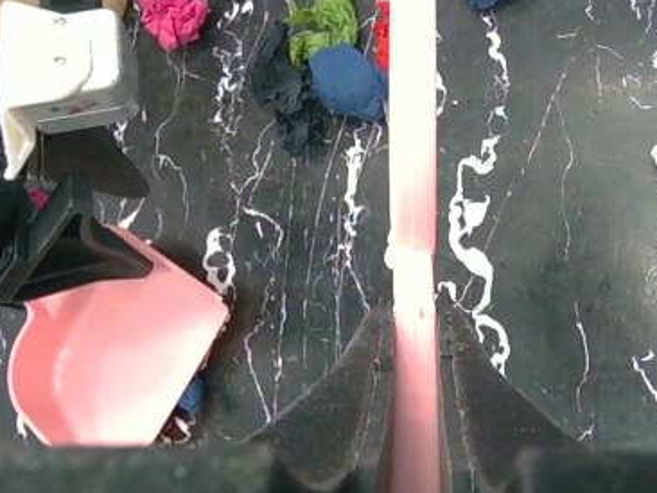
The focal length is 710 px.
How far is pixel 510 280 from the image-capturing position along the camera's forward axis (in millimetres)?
366

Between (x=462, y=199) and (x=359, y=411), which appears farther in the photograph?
(x=462, y=199)

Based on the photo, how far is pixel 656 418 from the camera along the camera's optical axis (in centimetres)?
31.8

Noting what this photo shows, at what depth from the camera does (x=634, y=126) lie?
348 mm

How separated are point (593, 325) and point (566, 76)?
0.137m

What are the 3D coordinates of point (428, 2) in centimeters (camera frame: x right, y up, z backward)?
(2.0, 5.0, -14.0)

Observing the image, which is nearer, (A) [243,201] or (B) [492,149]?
(B) [492,149]

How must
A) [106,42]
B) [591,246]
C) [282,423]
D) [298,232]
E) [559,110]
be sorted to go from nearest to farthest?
[282,423] → [106,42] → [591,246] → [559,110] → [298,232]

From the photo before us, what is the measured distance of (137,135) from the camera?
1.722 feet

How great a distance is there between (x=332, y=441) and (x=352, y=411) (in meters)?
0.011

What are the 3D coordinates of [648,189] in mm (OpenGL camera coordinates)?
(162, 29, -339)

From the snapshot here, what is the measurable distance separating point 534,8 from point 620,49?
58 mm

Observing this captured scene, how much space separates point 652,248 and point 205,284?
275 mm

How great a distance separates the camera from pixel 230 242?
18.29 inches

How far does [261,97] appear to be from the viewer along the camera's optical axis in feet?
1.458

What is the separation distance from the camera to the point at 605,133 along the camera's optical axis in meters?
0.355

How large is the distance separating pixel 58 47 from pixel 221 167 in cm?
20.1

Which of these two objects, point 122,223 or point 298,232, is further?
point 122,223

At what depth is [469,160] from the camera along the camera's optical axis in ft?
1.284

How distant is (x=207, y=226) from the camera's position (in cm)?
47.6

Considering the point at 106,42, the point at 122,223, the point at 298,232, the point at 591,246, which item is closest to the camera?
the point at 106,42

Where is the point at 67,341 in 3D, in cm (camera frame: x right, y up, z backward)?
(-17.8, -6.5, -51.3)

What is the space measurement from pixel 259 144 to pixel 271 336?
126mm
